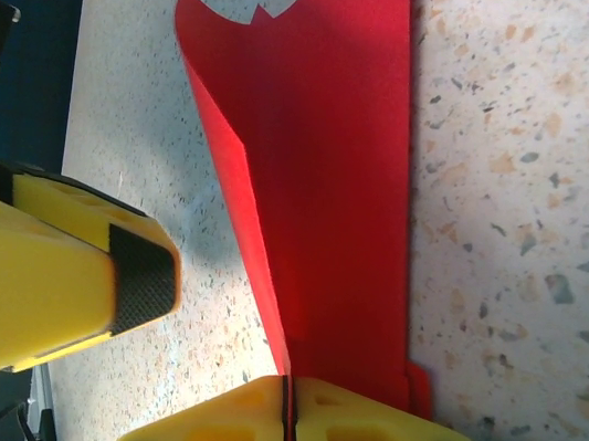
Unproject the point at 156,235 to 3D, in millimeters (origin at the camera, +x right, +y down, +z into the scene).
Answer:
(-37, 4, 116)

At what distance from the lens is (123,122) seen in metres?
0.301

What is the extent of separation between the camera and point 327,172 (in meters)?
0.104

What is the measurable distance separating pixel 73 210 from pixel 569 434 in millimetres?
119

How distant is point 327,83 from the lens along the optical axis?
0.357ft

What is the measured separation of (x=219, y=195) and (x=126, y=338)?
0.449 feet

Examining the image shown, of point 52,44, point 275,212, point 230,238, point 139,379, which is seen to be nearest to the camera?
point 275,212

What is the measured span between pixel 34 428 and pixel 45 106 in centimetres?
42.8

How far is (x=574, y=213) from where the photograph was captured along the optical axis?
64 millimetres

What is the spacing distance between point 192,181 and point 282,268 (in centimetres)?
9.0

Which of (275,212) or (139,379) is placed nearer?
(275,212)

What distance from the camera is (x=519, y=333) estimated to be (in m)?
0.068

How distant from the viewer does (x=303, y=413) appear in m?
0.070

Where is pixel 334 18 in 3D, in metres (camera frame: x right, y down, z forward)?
(0.010, -0.050, 0.110)

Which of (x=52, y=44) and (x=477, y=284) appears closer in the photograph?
(x=477, y=284)

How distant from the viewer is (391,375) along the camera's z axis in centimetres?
8.5

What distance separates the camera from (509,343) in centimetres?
6.9

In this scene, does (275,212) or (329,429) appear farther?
(275,212)

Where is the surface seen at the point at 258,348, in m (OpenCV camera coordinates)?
(-0.011, 0.039, 0.131)

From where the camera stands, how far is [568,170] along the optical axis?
6.5 centimetres

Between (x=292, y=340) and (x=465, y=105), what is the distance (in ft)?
0.210

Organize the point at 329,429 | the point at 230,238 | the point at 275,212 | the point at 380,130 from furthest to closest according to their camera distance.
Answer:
the point at 230,238 → the point at 275,212 → the point at 380,130 → the point at 329,429

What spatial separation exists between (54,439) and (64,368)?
82 millimetres
